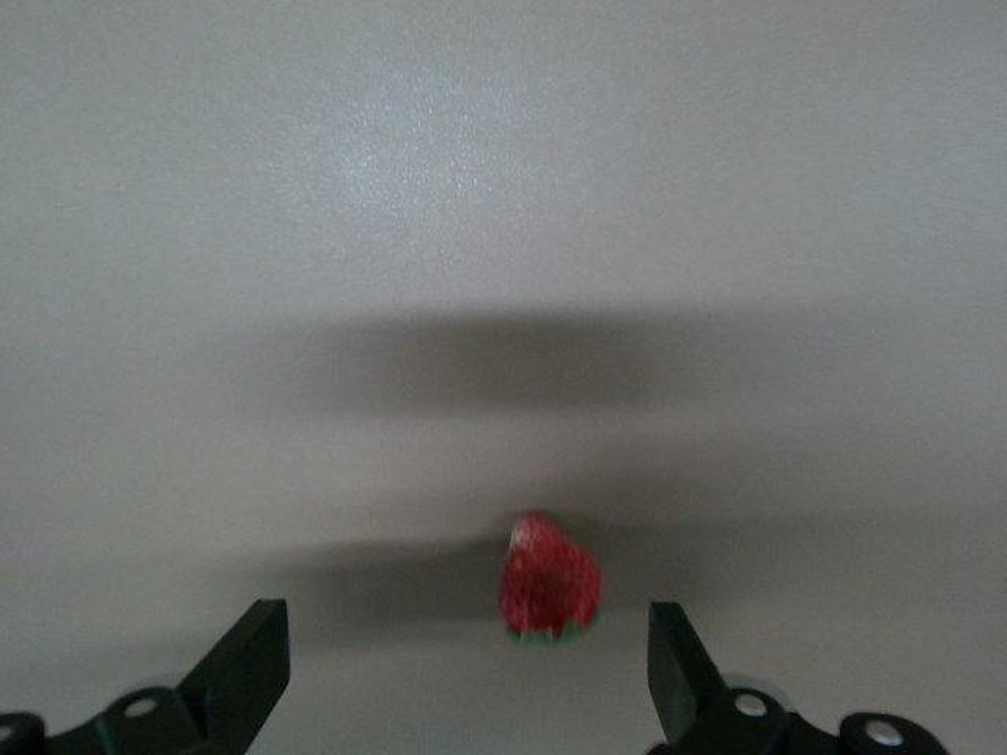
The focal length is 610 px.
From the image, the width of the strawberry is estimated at 3 cm.
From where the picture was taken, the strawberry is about 18 cm away.
